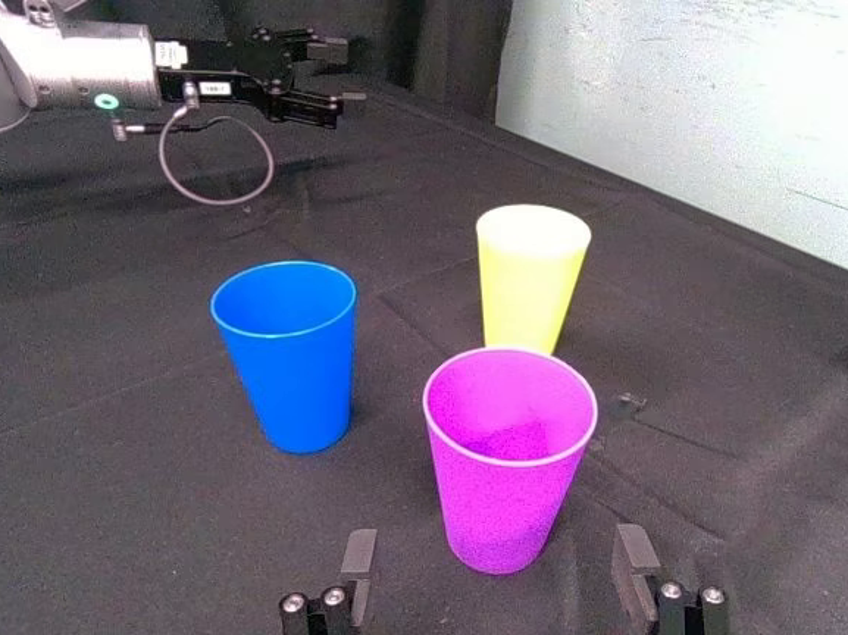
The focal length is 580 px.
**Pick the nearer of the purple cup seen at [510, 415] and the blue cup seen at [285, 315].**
purple cup

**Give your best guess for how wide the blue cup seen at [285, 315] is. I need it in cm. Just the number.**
5.3

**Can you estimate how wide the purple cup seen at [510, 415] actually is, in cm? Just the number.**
5.5

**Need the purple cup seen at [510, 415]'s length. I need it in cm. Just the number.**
9.2

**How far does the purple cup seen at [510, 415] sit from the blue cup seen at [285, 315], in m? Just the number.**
0.130

